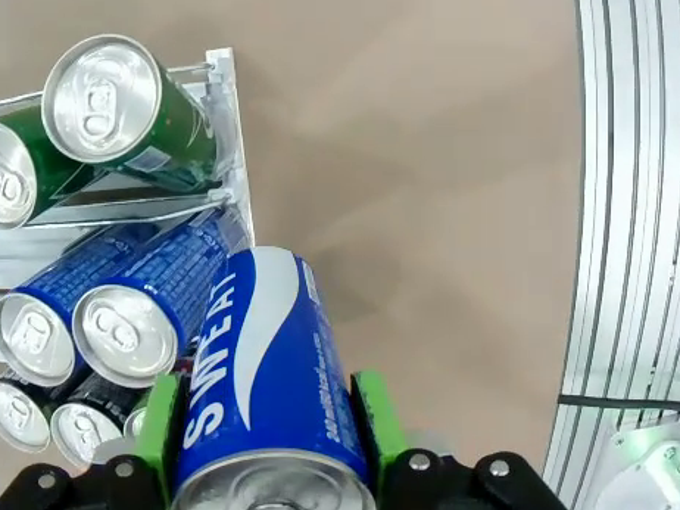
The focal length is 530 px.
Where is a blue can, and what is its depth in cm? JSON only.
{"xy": [267, 409], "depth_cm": 11.7}
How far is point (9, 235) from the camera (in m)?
0.389
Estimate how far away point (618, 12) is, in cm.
37.1
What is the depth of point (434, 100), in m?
0.308
